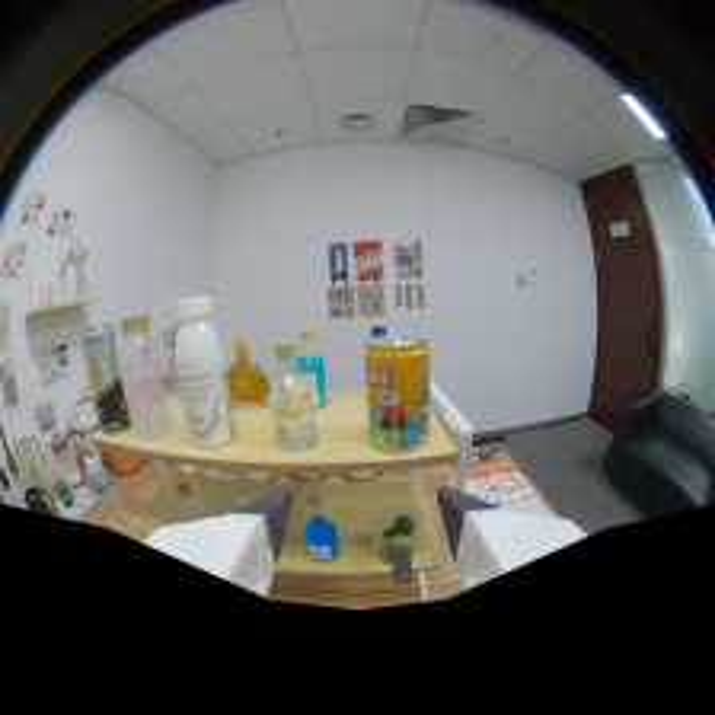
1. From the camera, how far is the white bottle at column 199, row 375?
~22.8 centimeters
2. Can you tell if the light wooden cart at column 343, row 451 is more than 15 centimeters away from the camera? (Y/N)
Y
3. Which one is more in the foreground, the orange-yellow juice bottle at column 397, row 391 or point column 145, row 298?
the orange-yellow juice bottle at column 397, row 391
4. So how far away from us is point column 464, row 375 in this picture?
~209.1 centimeters
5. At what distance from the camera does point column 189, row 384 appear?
~22.6 centimeters
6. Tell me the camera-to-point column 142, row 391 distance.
~23.9 centimeters
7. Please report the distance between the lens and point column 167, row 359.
~133.8 centimeters
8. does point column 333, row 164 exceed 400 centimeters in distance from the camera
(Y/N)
N
